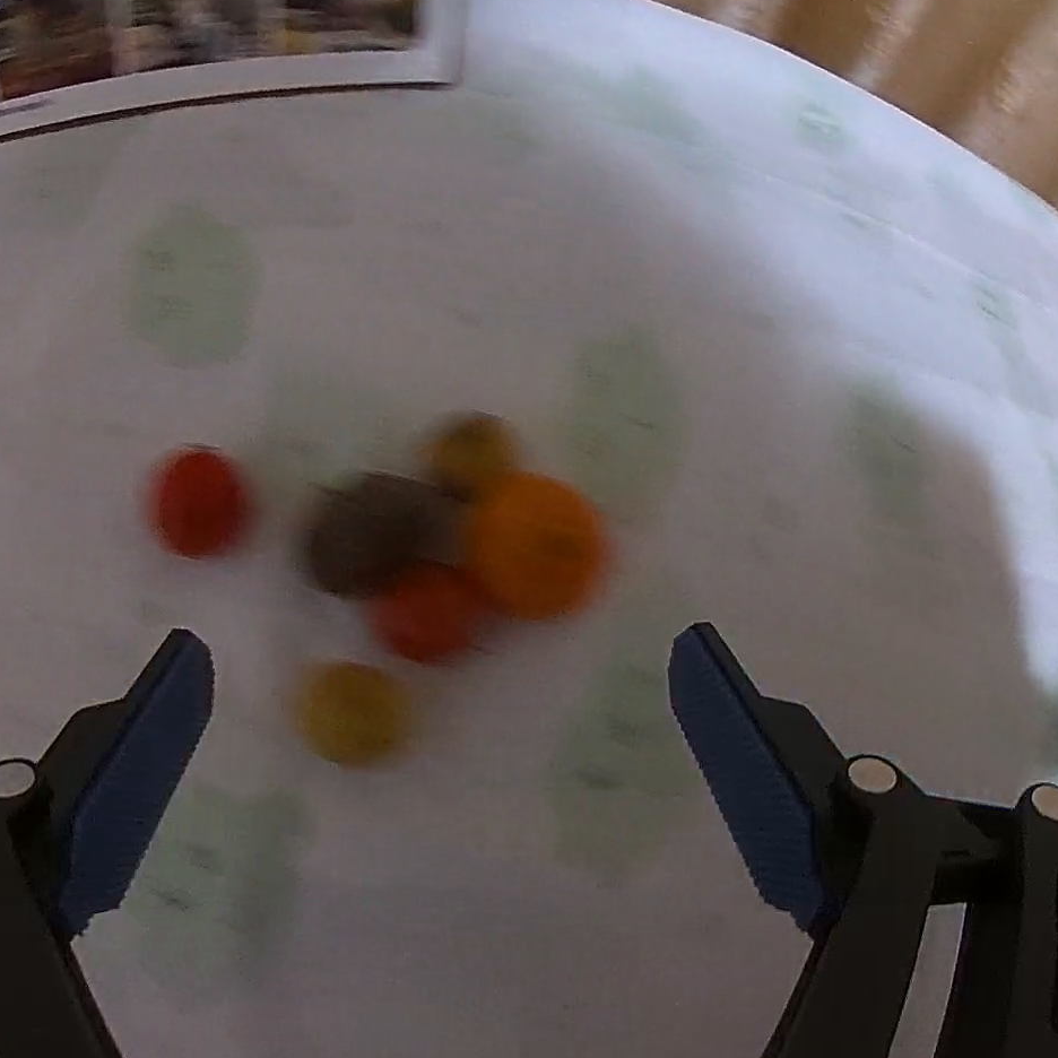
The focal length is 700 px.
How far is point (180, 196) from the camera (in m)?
0.244
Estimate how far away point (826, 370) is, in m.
0.251
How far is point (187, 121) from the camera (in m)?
0.264
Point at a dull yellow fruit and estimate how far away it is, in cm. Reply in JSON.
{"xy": [349, 704], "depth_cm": 15.7}
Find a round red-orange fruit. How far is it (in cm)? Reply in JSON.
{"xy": [199, 505], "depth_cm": 17.3}
